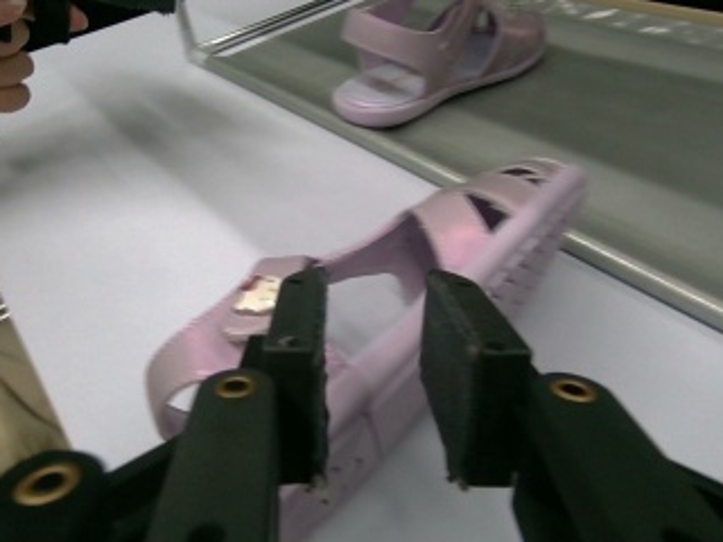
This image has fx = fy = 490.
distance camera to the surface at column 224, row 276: 24 centimeters
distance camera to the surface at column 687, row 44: 36 centimeters
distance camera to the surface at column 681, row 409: 17 centimeters
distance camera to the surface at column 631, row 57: 36 centimeters
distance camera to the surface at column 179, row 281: 24 centimeters
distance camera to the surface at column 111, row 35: 51 centimeters
